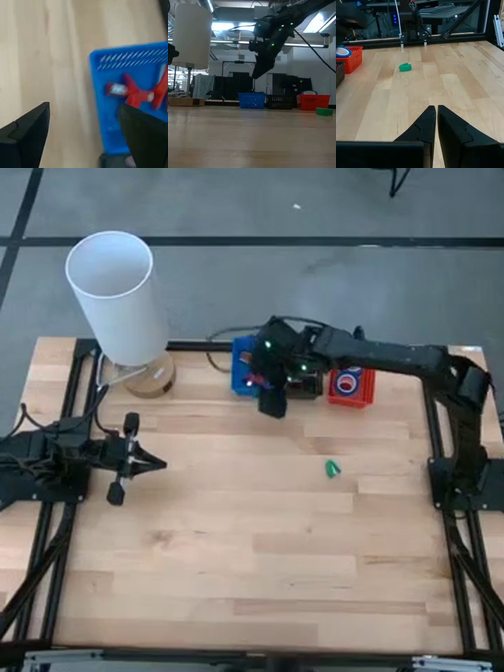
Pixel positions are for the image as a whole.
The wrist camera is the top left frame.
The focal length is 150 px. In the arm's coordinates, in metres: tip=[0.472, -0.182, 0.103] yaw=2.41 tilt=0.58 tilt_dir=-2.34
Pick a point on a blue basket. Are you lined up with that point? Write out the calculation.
Blue basket: at (156, 88)
Where the gripper would land: (77, 114)
Offset right in the image ~ 0.113 m
Offset up in the image ~ 0.037 m
Image right, in the arm's axes = (cos(yaw), sin(yaw)) = (cos(2.41), sin(2.41)) = (-0.744, 0.668)
Image up, in the arm's axes = (-sin(yaw), cos(yaw)) = (-0.668, -0.744)
Move = offset right * image right + offset up * image up = 0.113 * (-0.744, 0.668) + 0.037 * (-0.668, -0.744) = (-0.109, 0.048) m
New position = tip + move = (0.472, -0.182) + (-0.109, 0.048) = (0.363, -0.134) m
Distance to move = sqrt((-0.109)**2 + 0.048**2) = 0.119 m
Lined up (within 0.02 m)? 0.119 >= 0.02, so no
